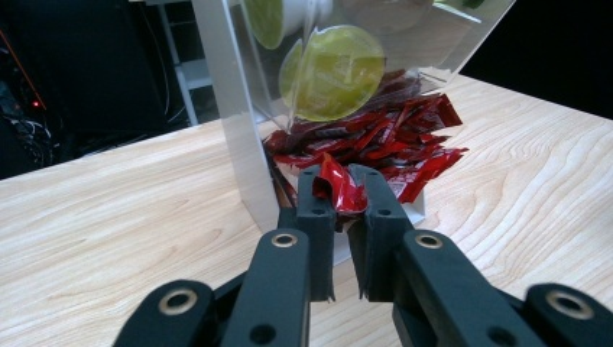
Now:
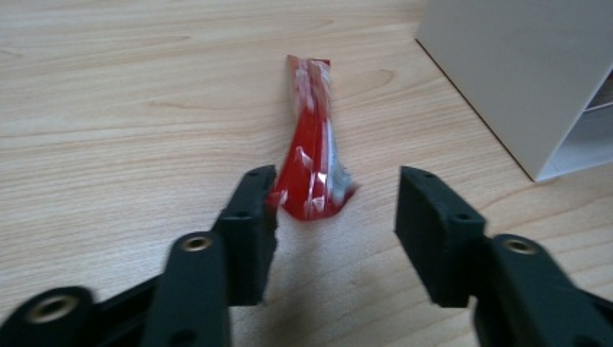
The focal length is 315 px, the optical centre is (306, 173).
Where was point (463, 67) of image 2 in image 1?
[257, 218]
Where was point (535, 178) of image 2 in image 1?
hidden
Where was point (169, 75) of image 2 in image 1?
[66, 273]
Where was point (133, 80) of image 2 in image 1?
[40, 283]
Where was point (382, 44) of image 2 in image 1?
[218, 209]
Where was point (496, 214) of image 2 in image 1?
hidden
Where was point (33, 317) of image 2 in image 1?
on the gripper
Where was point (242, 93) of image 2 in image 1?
[115, 273]
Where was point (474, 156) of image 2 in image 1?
hidden
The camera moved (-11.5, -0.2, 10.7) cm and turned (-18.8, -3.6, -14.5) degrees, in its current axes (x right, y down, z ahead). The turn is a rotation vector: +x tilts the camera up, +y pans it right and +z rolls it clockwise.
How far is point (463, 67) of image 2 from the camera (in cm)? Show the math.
In image 1: (257, 218)
Lens distortion: small
With the camera's turn undone = (257, 218) rotated by (18.8, 3.6, 14.5) degrees = (280, 103)
Shift in x = 280 - 463 = -183 px
Pixels from centre = 280 - 306 = -26 px
Depth = (focal length * move right - pixels from centre * move ahead) / shift = (315 * (-11.5) - (-26) * 10.7) / (-183) = (-3622.5 - (-278.2)) / (-183) = -3344.3 / (-183) = 18.3 cm
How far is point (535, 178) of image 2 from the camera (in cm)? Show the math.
In image 1: hidden, so can't triangulate
Depth: about 15.1 cm
